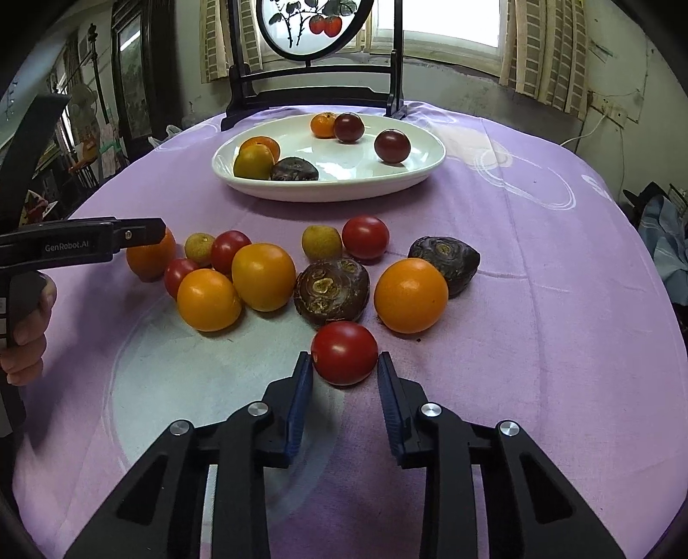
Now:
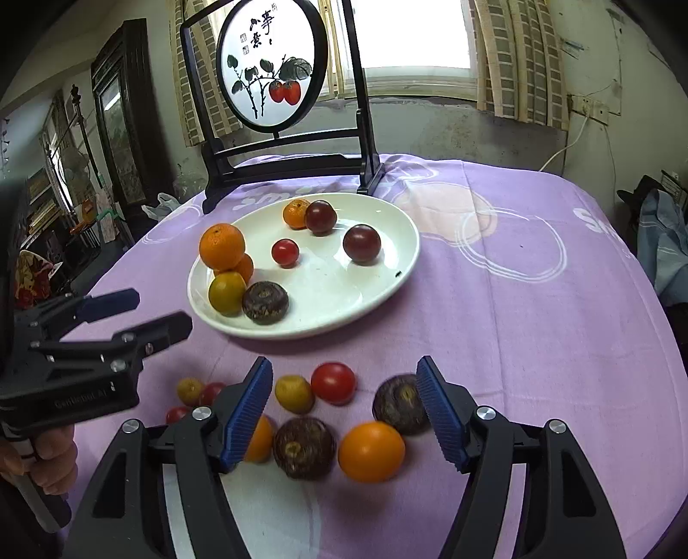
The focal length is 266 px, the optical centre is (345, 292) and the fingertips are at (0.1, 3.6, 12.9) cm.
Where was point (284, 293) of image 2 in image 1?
[314, 169]
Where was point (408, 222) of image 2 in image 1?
[434, 139]
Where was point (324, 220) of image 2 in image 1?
[352, 129]
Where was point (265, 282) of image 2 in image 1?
[296, 158]
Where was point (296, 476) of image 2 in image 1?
[321, 319]
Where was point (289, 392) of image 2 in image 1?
[321, 234]
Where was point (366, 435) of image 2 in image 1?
[411, 266]
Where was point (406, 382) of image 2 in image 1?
[441, 241]
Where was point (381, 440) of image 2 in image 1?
[426, 276]
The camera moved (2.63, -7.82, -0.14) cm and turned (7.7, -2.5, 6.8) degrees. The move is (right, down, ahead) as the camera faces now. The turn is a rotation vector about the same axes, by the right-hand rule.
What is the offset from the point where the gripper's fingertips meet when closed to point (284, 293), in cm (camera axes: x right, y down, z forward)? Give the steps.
Same point in image 1: (314, 169)
Lens distortion: too large to triangulate
Depth by eye ≈ 23.3 cm
Right of the camera = (x − centre x) × depth ÷ focal length = (284 − 345) × 23.3 ÷ 266 = -5.3 cm
Down from the camera = (y − centre y) × depth ÷ focal length = (293 − 292) × 23.3 ÷ 266 = 0.1 cm
From the fingertips = (right, down, depth) − fingertips = (-5.3, 0.1, 23.3) − (0.1, 3.6, 12.9) = (-5.4, -3.5, 10.4) cm
Between the fingers? no
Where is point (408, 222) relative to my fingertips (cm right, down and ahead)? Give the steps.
Same point in image 1: (434, 139)
Lens distortion: too large to triangulate
Depth by eye ≈ 27.7 cm
Right of the camera ≈ 6.9 cm
Down from the camera ≈ -7.6 cm
From the fingertips = (right, down, depth) − fingertips = (6.9, -7.6, 27.7) − (0.1, 3.6, 12.9) = (6.8, -11.2, 14.8) cm
Between the fingers? no
